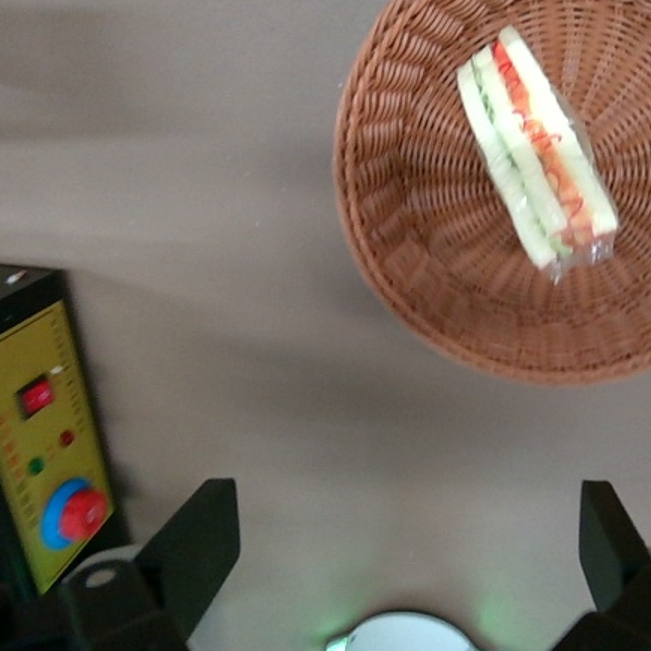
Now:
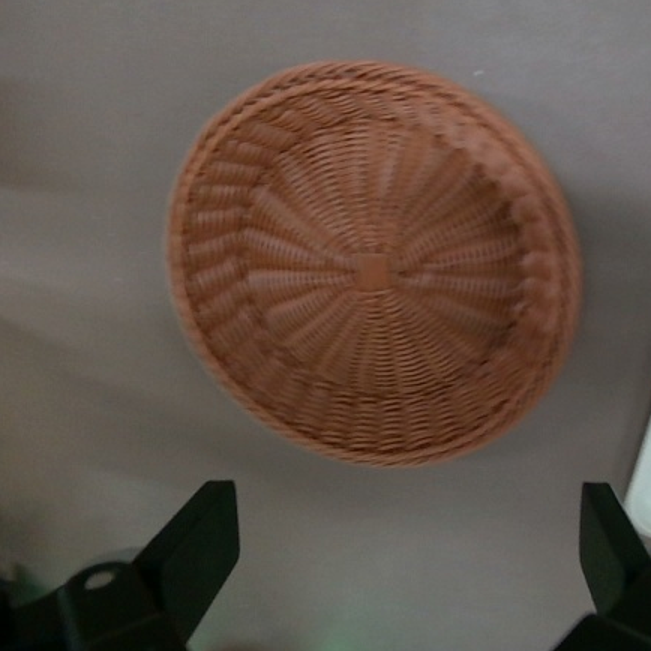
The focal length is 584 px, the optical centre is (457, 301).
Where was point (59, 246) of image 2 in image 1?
[191, 195]
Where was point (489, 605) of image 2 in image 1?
out of view
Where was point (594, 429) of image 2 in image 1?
out of view
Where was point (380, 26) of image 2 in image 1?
out of view
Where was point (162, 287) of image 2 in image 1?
[309, 225]
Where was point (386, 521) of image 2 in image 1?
[562, 448]
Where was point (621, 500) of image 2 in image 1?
out of view
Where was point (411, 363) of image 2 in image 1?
[597, 271]
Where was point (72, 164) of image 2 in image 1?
[200, 98]
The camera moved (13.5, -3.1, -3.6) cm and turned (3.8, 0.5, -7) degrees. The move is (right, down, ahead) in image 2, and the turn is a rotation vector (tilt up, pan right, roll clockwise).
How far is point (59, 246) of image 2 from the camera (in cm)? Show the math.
Same point in image 1: (191, 195)
Lens distortion: small
Corrected for the turn = (191, 195) rotated by (-3.8, -0.5, 7) degrees = (200, 203)
Shift in x = 200 − 59 = 141 px
Pixels from centre = 200 − 457 = -257 px
Depth = (focal length × move right − pixels from centre × move ahead) / shift = (584 × 13.5 − (-257) × (-3.6)) / 141 = (7884 − 925.2) / 141 = 6958.8 / 141 = 49.4 cm
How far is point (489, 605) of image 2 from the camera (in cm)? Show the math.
Same point in image 1: out of view, so can't triangulate
Estimated depth ≈ 55.6 cm
